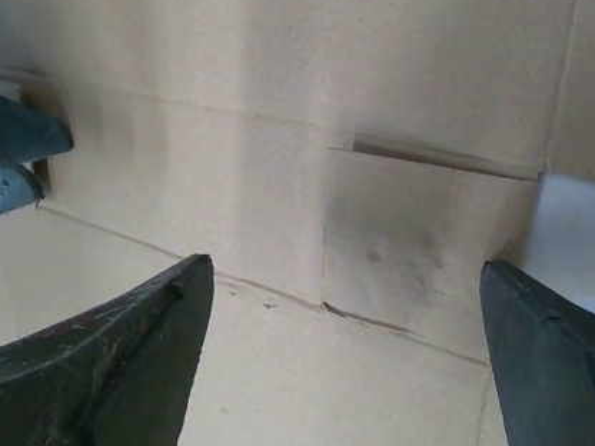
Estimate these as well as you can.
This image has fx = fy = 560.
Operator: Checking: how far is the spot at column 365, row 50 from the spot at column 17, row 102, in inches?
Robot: It's about 6.8 in.
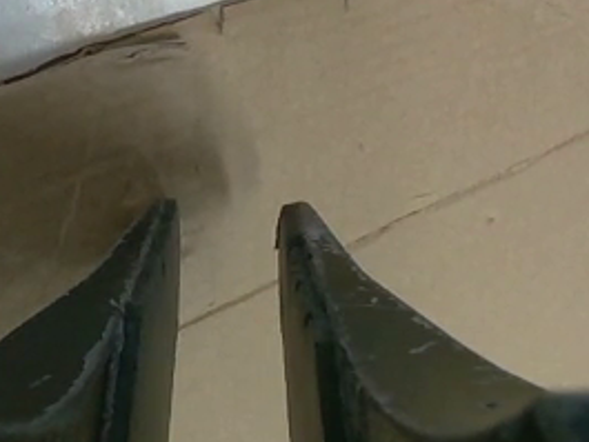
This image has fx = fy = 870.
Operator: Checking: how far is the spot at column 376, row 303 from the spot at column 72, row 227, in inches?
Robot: It's about 2.5 in.
